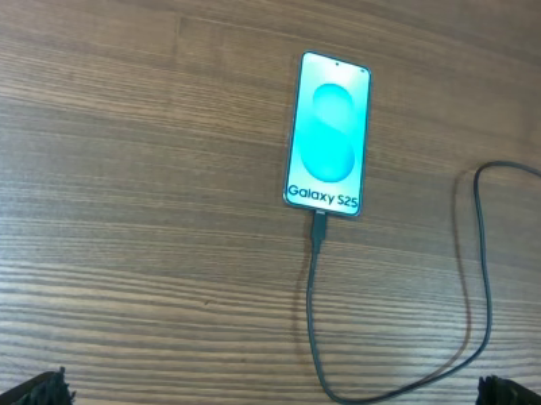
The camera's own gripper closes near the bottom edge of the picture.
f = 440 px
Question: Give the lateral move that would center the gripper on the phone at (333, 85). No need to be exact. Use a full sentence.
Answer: The side offset from the fingertips to the phone works out to 5 centimeters to the right.

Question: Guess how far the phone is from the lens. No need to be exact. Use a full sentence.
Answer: The estimated depth of the phone from the camera is 40 centimeters.

